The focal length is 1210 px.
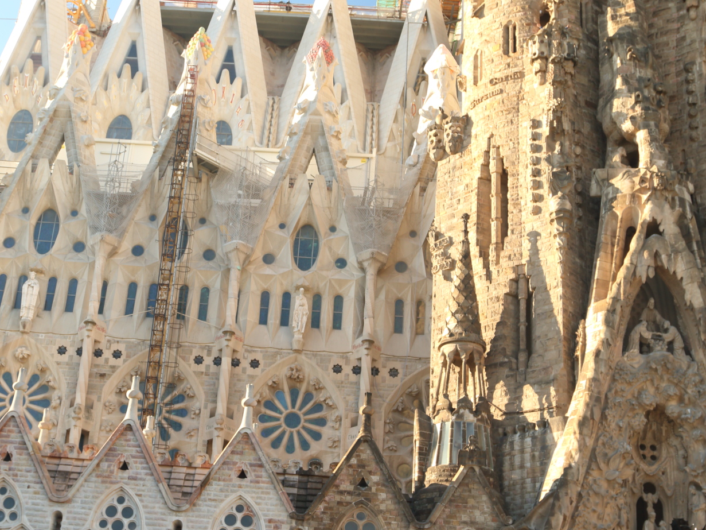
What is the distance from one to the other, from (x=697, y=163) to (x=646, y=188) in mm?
2707

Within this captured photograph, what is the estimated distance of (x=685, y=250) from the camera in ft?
81.4

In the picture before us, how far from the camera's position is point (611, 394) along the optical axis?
78.5 ft

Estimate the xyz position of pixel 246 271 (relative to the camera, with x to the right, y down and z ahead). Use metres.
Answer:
(-2.88, 0.17, 32.91)

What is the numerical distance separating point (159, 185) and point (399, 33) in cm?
1638

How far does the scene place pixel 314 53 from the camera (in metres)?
38.1

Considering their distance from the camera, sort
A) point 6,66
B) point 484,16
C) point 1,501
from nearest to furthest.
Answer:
1. point 1,501
2. point 484,16
3. point 6,66

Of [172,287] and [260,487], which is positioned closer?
[260,487]

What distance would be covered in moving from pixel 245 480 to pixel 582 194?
32.0ft

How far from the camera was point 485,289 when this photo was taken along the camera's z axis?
2664 cm

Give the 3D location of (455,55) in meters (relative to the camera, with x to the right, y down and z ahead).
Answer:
(3.64, -7.46, 43.54)

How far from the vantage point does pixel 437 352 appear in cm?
2565

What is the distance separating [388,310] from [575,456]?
1046 cm

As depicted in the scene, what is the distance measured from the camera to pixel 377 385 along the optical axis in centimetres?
3164

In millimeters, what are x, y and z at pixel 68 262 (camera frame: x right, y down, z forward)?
(-7766, -79, 32972)

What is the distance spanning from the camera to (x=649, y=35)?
29.2 metres

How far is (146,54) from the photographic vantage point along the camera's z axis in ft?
142

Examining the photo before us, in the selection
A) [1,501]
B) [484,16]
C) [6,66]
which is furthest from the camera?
[6,66]

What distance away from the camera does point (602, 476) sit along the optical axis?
23368mm

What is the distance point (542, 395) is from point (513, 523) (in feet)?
9.67

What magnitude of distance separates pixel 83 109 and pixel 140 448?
14530 millimetres

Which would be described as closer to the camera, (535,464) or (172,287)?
(535,464)

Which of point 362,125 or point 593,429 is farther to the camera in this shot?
point 362,125
